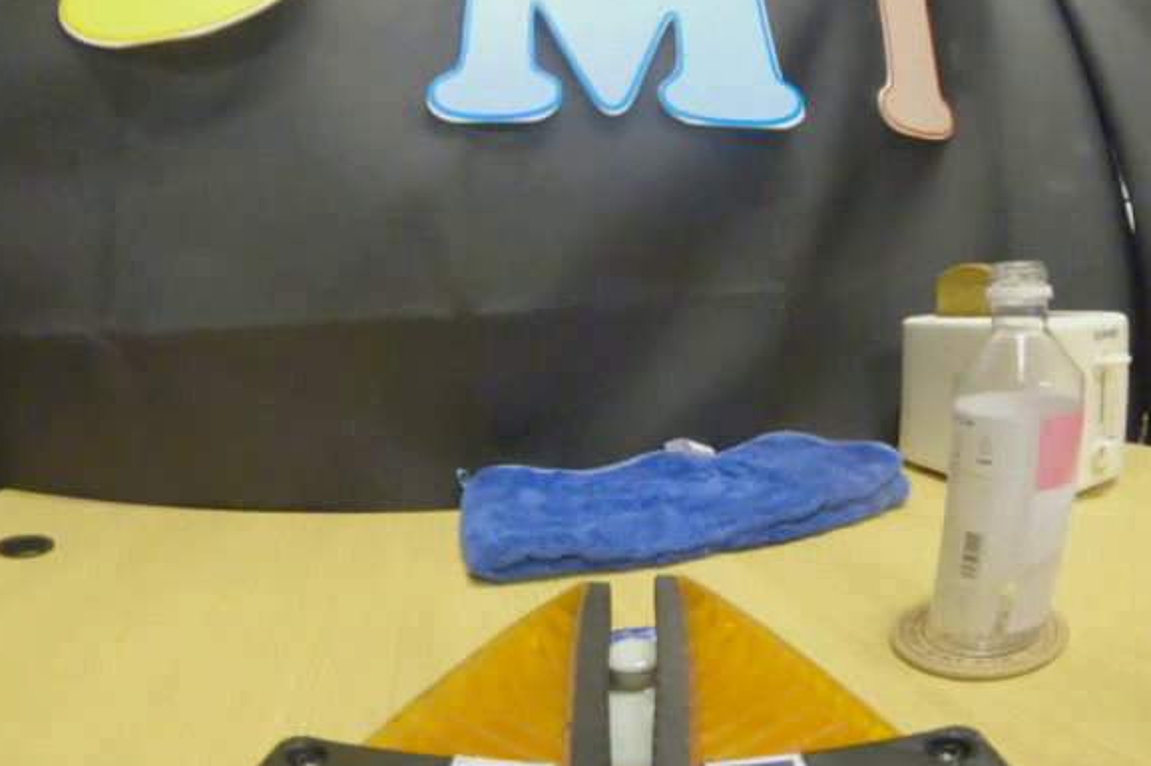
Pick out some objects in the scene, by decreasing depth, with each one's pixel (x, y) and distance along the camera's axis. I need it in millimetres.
- white toaster: [936, 349]; 565 mm
- blue towel: [674, 504]; 482 mm
- round cork coaster: [911, 641]; 260 mm
- clear plastic bottle: [1018, 406]; 228 mm

